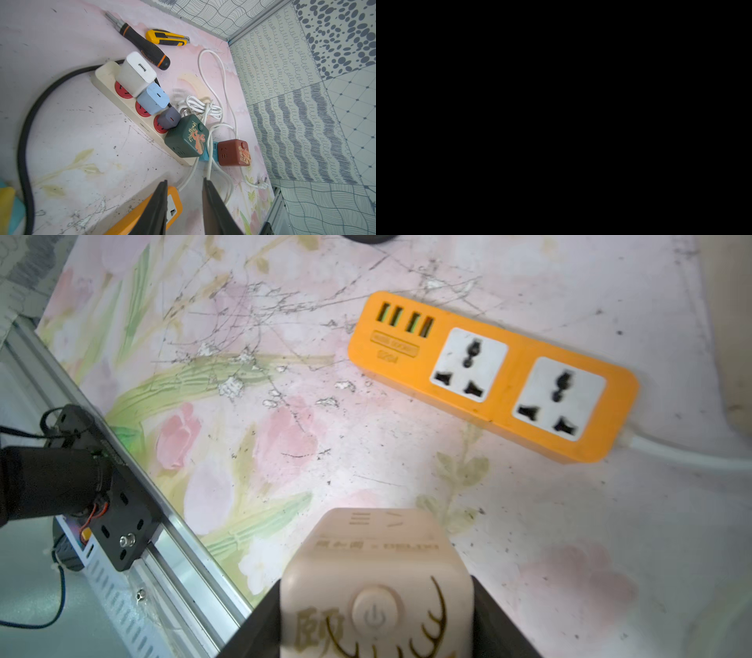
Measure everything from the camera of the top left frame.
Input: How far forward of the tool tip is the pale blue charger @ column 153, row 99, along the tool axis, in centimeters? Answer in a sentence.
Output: Ignoring sideways offset, the pale blue charger @ column 153, row 99 is ahead of the fingertips along the gripper's pointing direction by 14.0 cm.
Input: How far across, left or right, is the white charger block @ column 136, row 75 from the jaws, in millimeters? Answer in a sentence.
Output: The side offset from the fingertips to the white charger block @ column 136, row 75 works out to 72 mm to the left.
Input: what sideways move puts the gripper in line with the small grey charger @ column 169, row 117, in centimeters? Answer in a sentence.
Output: Taken left-right from the claw, the small grey charger @ column 169, row 117 is located 2.8 cm to the left.
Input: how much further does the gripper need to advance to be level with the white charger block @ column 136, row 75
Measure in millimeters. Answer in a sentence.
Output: The approach-axis offset between the TCP and the white charger block @ column 136, row 75 is 136 mm.
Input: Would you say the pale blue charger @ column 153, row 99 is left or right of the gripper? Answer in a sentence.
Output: In this image, the pale blue charger @ column 153, row 99 sits on the gripper's left.
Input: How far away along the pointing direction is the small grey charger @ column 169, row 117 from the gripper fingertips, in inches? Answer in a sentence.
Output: Only counting the approach direction, the small grey charger @ column 169, row 117 is forward of the fingertip plane by 5.8 in.
